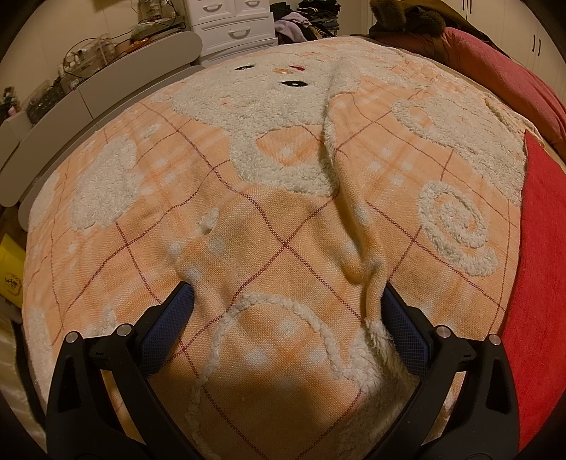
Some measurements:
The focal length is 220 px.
Input: Is the spot at column 316, row 355 nearer to the point the photo was taken from than the spot at column 377, row 194? (Y/N)
Output: Y.
Input: Is the spot at column 341, row 119 in excess of 10cm from the lens? (Y/N)
Output: Y.
Input: Find which of the spot at column 288, row 106 and the spot at column 338, row 220 lies farther from the camera.
Output: I'd go with the spot at column 288, row 106.
Input: How far apart, point to point, are the spot at column 377, row 194 and the spot at column 363, row 170 in cm?
Output: Estimated: 2.1cm.
Input: Which of the spot at column 280, row 268 and the spot at column 363, row 170 is at the front, depth-wise?
Output: The spot at column 280, row 268, it seems.
Input: From the spot at column 280, row 268, how far is the spot at column 316, row 355 in cm?
Output: I'd say 4.3cm.
